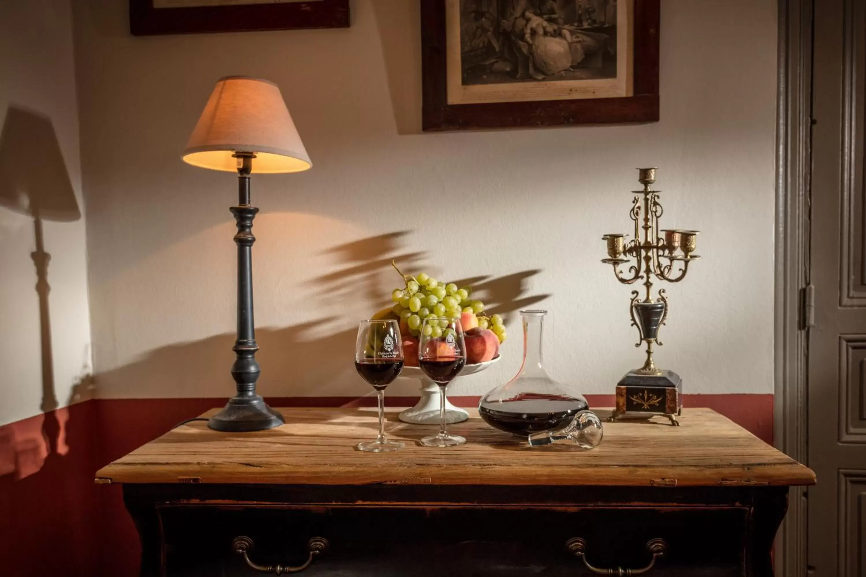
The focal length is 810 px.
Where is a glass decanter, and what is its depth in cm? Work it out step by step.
Position in the image: (531, 391)
Opposite edges: (527, 434), (539, 310)
Span in the image = √((539 - 527)² + (434 - 310)²) = 125 px
Real span ≈ 20.0 cm
Depth = focal length · real span / span in the image = 810 · 20.0 / 125 = 129.6 cm
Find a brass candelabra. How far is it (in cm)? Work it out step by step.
Position in the image: (649, 309)
Opposite edges: (649, 410), (650, 168)
Span in the image = √((650 - 649)² + (410 - 168)²) = 242 px
Real span ≈ 42.7 cm
Depth = focal length · real span / span in the image = 810 · 42.7 / 242 = 142.9 cm
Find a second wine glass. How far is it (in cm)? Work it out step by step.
Position in the image: (379, 370)
Opposite edges: (378, 320), (381, 451)
Span in the image = √((381 - 378)² + (451 - 320)²) = 131 px
Real span ≈ 20.0 cm
Depth = focal length · real span / span in the image = 810 · 20.0 / 131 = 123.7 cm
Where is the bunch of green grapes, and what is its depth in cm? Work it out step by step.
Position in the image: (430, 300)
Opposite edges: (390, 298), (483, 303)
Span in the image = √((483 - 390)² + (303 - 298)²) = 93 px
Real span ≈ 16.5 cm
Depth = focal length · real span / span in the image = 810 · 16.5 / 93 = 143.7 cm
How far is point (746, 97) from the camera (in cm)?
154.9
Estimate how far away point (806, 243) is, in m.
1.561
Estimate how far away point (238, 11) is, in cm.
159.7
